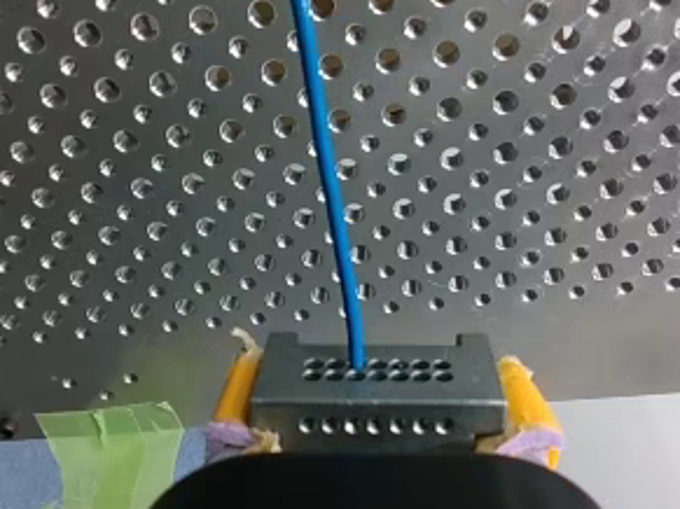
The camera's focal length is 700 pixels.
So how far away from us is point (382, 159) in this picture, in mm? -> 266 millimeters
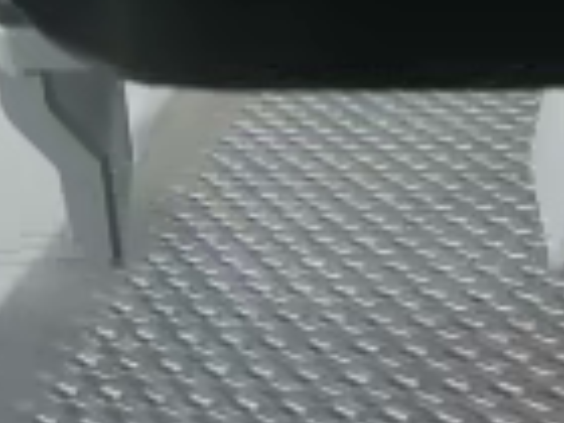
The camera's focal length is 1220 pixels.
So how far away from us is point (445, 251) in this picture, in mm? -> 560 millimeters
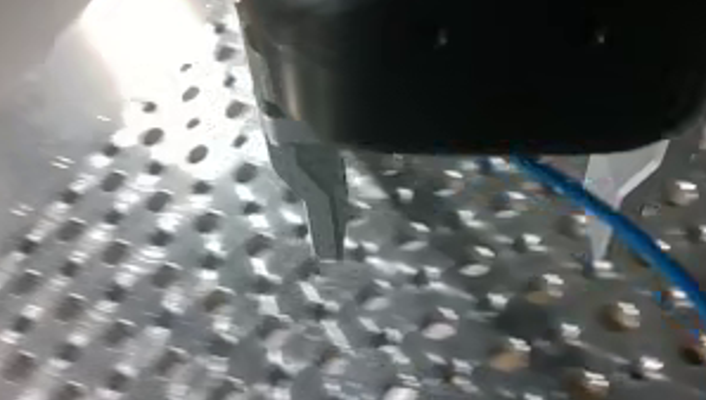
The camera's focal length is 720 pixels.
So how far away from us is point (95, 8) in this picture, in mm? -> 297 millimeters
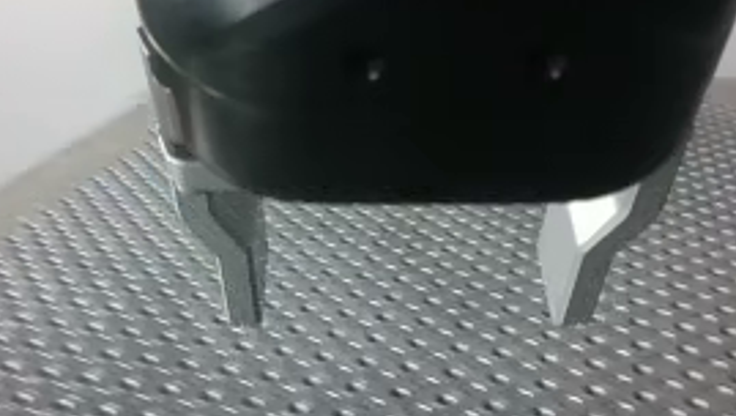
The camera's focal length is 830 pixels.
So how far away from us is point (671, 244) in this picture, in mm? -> 474 millimeters
